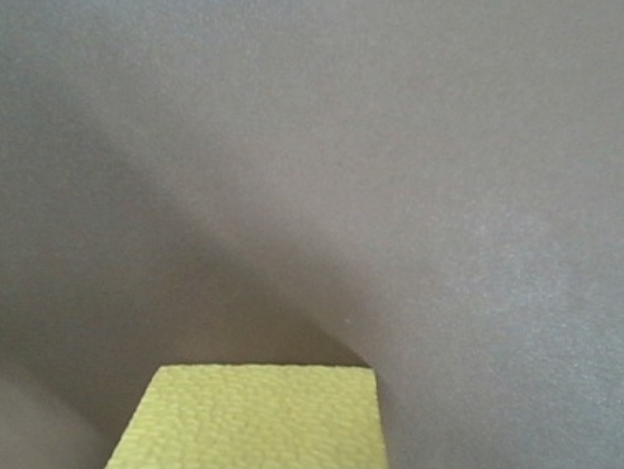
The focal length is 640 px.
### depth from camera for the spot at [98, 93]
0.167m

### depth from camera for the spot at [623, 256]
0.171m

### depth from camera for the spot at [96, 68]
0.166m

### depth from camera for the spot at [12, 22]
0.165m

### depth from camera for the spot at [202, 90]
0.167m

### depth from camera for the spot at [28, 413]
0.181m

